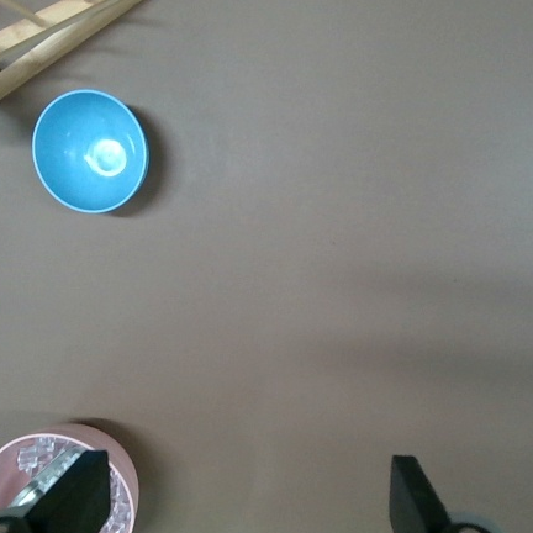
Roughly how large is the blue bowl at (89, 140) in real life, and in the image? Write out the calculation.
Actual size ≈ 13.4 cm
Edge pixels: (49, 191), (129, 111)
Size in the image = √((129 - 49)² + (191 - 111)²) = 113 px
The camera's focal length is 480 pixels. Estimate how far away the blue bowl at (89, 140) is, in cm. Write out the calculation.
Distance from the camera = focal length · actual size / size in the image = 480 · 13.4 / 113 = 56.9 cm
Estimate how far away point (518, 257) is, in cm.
58.3
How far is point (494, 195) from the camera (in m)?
0.57
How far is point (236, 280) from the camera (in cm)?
61.3
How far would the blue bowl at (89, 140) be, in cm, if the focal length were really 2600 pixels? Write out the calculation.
Distance from the camera = focal length · actual size / size in the image = 2600 · 13.4 / 113 = 308.3 cm
